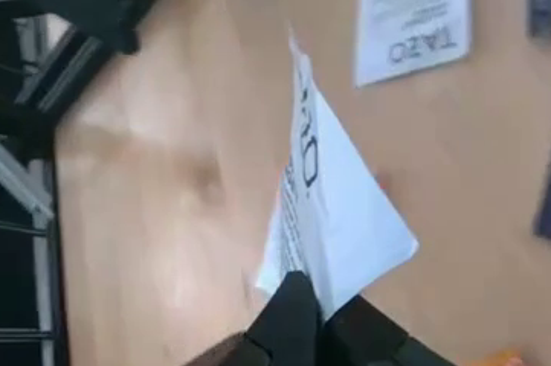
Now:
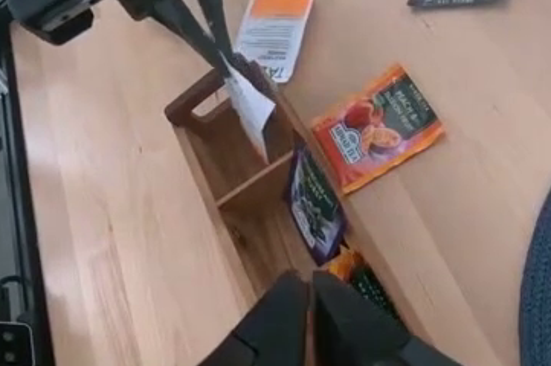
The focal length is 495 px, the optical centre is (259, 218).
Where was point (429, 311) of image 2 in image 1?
out of view
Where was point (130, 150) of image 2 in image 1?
[155, 342]
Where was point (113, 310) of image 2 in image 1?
out of view
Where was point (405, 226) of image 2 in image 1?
out of view
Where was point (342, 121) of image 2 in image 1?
out of view
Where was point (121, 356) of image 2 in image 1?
out of view
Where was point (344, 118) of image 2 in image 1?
out of view
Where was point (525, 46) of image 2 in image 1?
out of view
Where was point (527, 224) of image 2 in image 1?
out of view
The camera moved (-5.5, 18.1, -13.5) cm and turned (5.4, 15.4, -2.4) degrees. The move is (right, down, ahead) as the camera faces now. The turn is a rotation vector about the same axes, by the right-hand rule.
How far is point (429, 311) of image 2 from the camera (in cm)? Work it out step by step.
Match in image 1: out of view, so can't triangulate
Estimated depth ≈ 29.3 cm
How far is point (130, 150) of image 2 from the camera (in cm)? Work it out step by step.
Match in image 1: (155, 342)
Lens distortion: small
Without the rotation = (155, 342) rotated by (-5.4, -15.4, 2.4) degrees = (-9, 401)
Parallax in y = 401 − 150 = 251 px
Pixels from centre = 401 − 218 = 183 px
Depth = (focal length × move down − pixels from centre × move ahead) / parallax = (495 × 18.1 − 183 × (-13.5)) / 251 = (8959.5 − (-2470.5)) / 251 = 11430 / 251 = 45.5 cm
